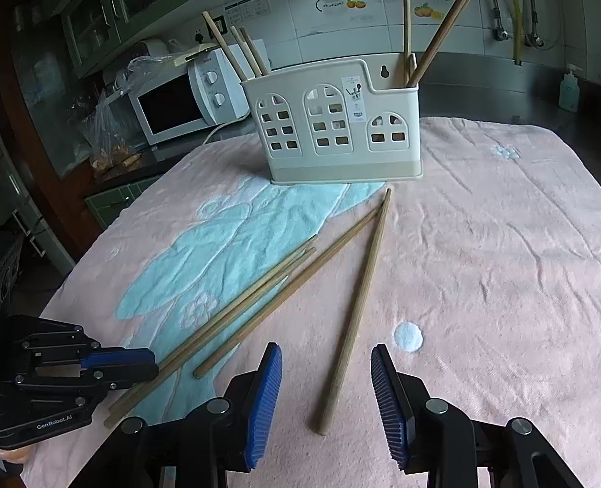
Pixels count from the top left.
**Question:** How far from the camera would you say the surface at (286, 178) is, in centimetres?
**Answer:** 37.2 centimeters

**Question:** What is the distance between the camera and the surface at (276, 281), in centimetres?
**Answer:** 24.0 centimeters

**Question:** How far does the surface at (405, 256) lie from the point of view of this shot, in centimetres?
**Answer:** 22.5 centimeters

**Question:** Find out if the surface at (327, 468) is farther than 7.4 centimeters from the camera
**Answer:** Yes

